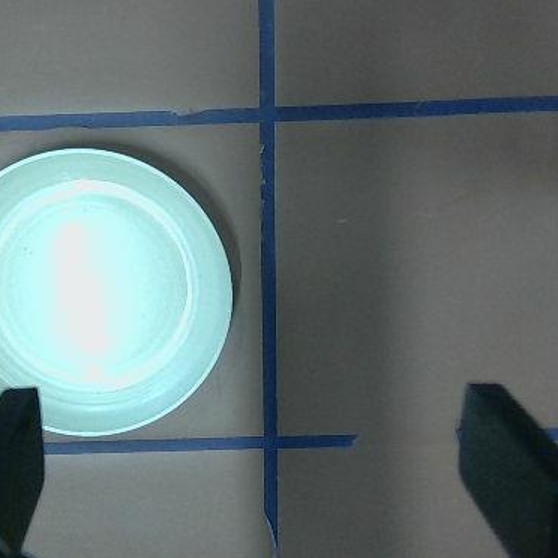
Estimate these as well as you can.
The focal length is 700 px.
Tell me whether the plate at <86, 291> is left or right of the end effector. Left, judging by the image.
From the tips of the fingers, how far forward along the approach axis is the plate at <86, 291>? It's 31.6 centimetres.
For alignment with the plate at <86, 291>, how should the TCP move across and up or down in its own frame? Go 9.7 centimetres left and 6.7 centimetres down.
